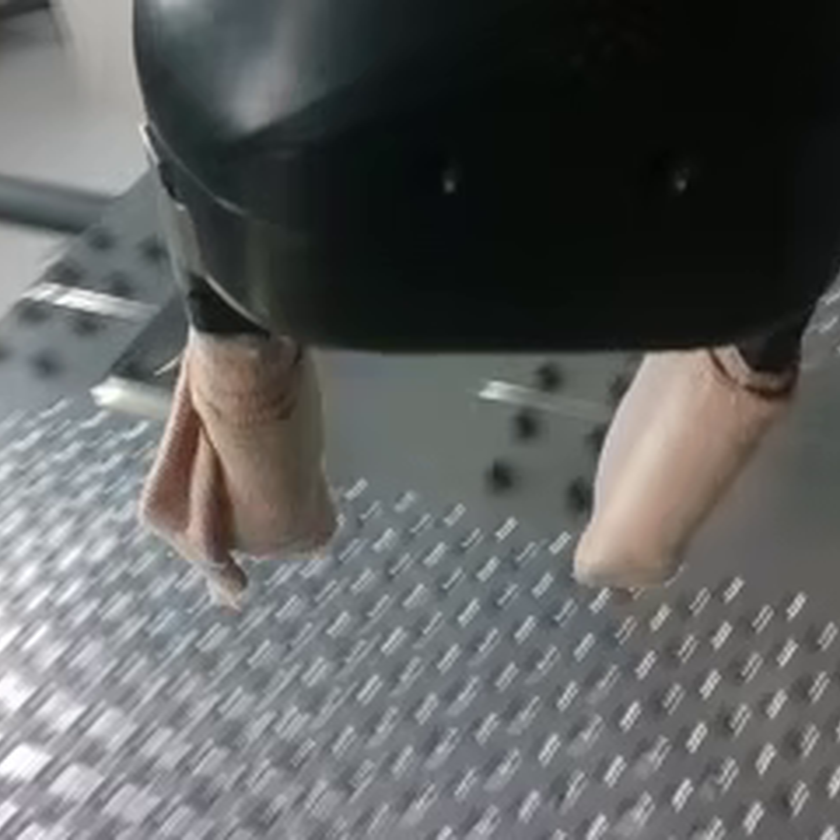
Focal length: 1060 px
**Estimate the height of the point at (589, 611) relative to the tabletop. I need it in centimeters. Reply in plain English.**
It's 0.0 cm up.

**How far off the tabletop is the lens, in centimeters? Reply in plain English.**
It's 29.9 cm up.

